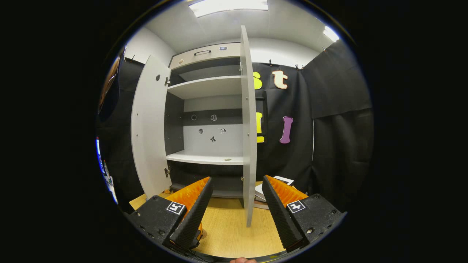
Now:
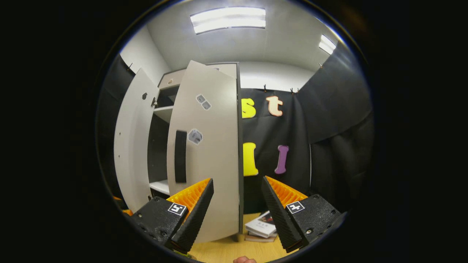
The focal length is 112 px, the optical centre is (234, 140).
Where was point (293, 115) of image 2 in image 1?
[297, 89]
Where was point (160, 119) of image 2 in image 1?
[174, 95]
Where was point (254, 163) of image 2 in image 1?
[261, 131]
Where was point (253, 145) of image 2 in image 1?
[260, 114]
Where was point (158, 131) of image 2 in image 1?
[173, 107]
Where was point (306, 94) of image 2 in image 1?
[310, 71]
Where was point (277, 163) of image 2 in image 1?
[282, 133]
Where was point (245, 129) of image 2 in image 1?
hidden
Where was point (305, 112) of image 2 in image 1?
[309, 88]
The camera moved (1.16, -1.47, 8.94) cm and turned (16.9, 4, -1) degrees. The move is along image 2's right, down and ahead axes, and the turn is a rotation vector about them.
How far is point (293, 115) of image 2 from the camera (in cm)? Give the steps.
Same point in image 1: (297, 89)
Lens distortion: too large to triangulate
Depth ~ 94.5 cm
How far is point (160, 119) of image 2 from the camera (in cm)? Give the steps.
Same point in image 1: (174, 95)
Lens distortion: too large to triangulate
Depth ~ 63.9 cm
